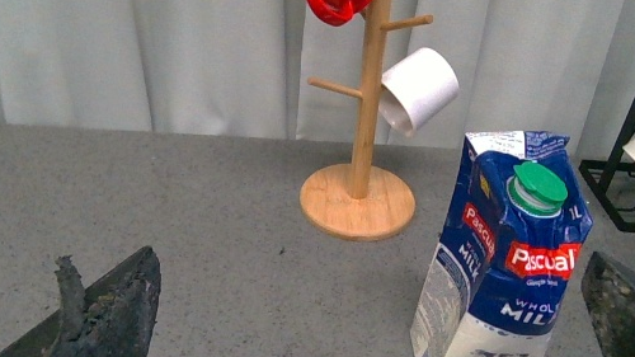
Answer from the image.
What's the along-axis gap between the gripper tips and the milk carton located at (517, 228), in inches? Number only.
6
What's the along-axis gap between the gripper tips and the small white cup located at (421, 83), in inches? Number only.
16
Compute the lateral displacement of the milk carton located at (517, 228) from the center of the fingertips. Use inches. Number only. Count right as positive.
4
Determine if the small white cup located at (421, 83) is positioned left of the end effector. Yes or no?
no
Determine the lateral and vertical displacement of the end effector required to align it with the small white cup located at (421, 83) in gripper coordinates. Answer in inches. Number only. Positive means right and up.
[4, -4]
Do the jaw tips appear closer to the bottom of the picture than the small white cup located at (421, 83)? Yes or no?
yes
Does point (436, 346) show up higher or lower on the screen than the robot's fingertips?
lower
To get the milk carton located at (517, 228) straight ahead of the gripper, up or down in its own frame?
down
